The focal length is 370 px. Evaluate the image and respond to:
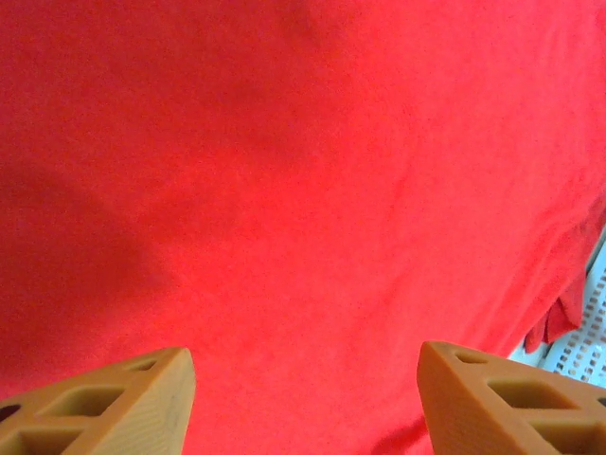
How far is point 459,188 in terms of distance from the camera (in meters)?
0.210

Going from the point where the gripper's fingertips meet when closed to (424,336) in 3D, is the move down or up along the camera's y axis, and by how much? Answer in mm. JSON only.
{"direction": "down", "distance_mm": 38}

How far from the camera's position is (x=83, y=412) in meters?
0.073

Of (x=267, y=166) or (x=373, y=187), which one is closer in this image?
(x=267, y=166)

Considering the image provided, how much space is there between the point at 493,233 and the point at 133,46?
0.822 ft

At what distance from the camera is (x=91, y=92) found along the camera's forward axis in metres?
0.087

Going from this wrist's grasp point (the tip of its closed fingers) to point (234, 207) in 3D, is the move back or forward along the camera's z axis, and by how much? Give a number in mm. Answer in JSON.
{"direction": "forward", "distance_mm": 27}

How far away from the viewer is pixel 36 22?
0.077 m

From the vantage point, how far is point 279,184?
0.130 metres

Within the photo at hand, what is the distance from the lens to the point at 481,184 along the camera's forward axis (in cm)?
22.5

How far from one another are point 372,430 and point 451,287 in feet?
0.343

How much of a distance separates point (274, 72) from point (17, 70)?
66mm

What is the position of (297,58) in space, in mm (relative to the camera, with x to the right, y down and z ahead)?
(0, -54, 119)

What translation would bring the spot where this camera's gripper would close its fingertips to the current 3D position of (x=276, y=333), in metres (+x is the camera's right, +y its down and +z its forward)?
(-0.010, 0.010, 0.057)

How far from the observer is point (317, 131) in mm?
133

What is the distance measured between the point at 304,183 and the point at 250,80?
0.041 m

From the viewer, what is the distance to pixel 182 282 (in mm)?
118

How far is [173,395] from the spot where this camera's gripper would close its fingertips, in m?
0.031

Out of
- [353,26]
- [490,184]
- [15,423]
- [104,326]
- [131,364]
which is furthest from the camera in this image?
[490,184]

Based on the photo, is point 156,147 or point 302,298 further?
point 302,298

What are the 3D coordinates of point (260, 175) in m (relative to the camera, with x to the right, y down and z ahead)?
(-0.013, -0.016, 0.124)

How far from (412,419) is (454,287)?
0.105 metres

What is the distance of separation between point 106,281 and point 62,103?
4.7 cm

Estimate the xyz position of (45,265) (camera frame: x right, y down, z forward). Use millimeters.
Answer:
(-64, 10, 92)

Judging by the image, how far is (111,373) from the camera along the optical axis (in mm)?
76

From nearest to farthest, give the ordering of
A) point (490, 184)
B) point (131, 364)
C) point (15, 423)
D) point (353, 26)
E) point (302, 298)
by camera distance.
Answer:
1. point (15, 423)
2. point (131, 364)
3. point (353, 26)
4. point (302, 298)
5. point (490, 184)

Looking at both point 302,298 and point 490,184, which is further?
point 490,184
